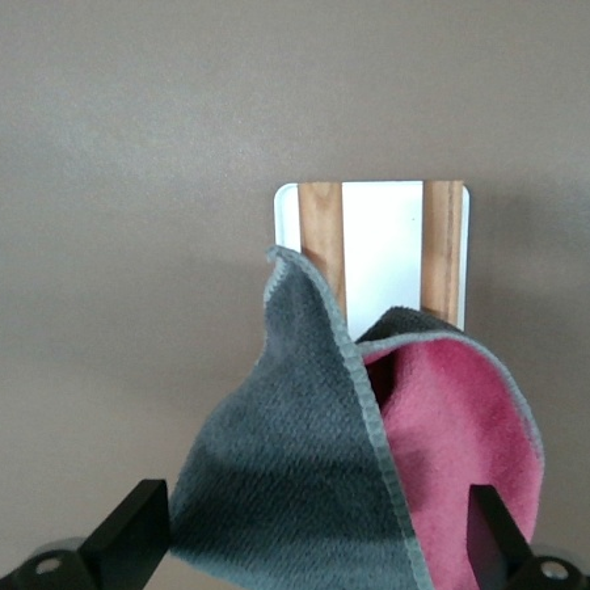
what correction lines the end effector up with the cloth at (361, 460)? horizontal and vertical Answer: The move is 13mm right and 26mm up.
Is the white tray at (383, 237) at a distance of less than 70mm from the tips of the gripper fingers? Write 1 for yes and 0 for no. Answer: 0
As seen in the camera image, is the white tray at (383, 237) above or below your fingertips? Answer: The white tray at (383, 237) appears above the fingertips in the camera image.
